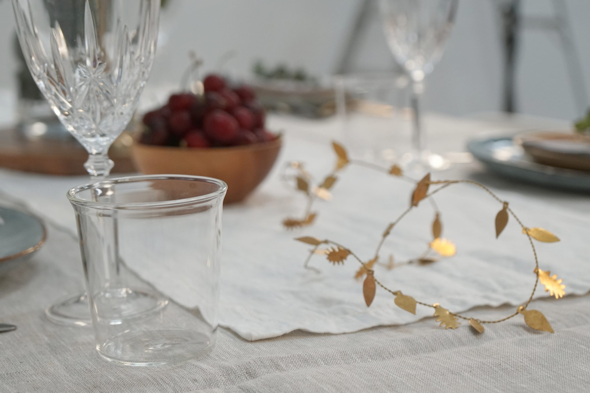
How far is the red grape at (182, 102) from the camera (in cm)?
104.9
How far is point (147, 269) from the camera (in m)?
0.735
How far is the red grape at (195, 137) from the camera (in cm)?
104.0
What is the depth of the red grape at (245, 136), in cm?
104.7
